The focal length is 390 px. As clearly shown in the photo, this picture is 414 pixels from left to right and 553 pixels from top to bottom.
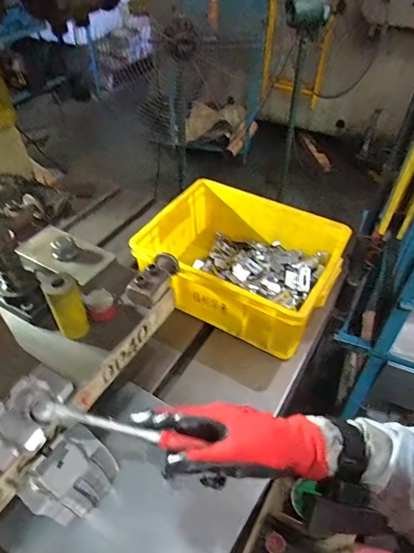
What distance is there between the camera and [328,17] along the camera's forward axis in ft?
7.323

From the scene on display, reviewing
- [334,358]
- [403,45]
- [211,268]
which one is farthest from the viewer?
[403,45]

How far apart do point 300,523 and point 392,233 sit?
610mm

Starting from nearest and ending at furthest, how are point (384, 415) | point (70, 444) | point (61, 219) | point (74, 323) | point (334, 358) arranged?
point (70, 444) < point (74, 323) < point (61, 219) < point (384, 415) < point (334, 358)

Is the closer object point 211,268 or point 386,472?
point 386,472

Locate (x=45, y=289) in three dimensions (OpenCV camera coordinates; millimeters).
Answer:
(-201, 17, 483)

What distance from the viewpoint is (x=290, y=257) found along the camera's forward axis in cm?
77.0

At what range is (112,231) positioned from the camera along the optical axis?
39.59 inches

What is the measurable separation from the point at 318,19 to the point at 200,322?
2.279 meters

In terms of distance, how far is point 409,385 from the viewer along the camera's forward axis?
1.053m

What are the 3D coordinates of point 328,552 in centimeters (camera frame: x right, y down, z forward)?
(18.1, 40.9, 56.0)

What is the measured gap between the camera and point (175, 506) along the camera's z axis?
51.6 centimetres

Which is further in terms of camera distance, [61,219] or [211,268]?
[61,219]

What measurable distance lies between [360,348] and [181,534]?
2.419 ft

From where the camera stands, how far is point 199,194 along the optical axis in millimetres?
856

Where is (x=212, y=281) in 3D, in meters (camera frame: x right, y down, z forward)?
(0.009, 0.009, 0.644)

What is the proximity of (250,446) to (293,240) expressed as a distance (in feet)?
1.809

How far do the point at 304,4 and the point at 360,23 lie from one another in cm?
44.5

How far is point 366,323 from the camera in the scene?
1689 mm

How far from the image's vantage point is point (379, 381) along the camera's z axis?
1108 millimetres

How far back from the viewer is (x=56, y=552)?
46.7 centimetres

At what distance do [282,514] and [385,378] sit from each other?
2.044 feet
